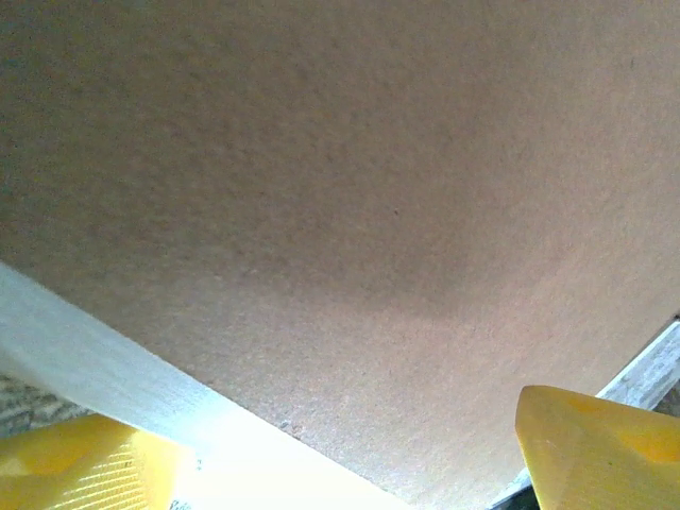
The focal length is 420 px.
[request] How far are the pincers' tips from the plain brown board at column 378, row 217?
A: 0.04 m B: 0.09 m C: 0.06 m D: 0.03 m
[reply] A
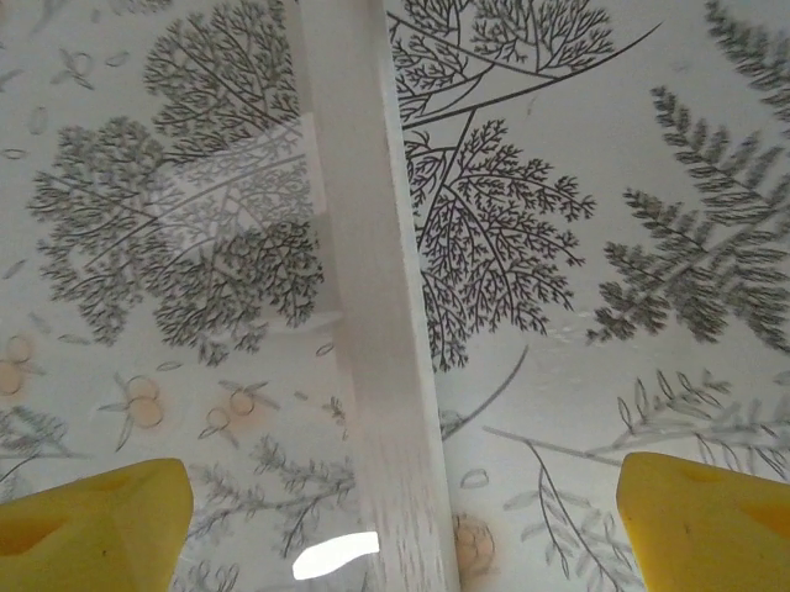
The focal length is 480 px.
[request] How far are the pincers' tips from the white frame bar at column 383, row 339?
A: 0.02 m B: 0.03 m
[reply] B
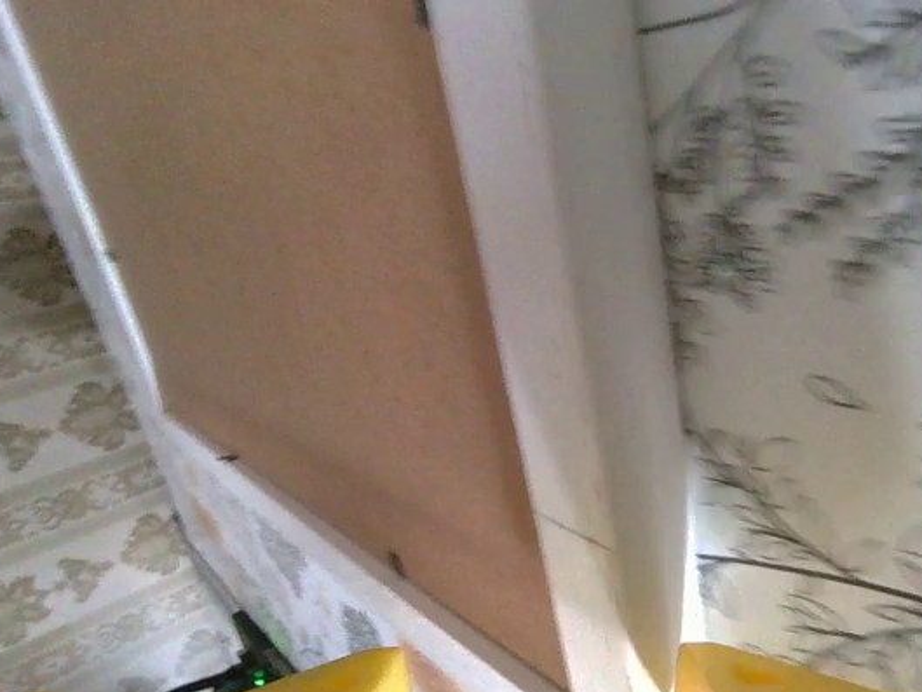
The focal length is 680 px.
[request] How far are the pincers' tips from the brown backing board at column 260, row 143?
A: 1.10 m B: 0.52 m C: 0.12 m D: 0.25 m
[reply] C
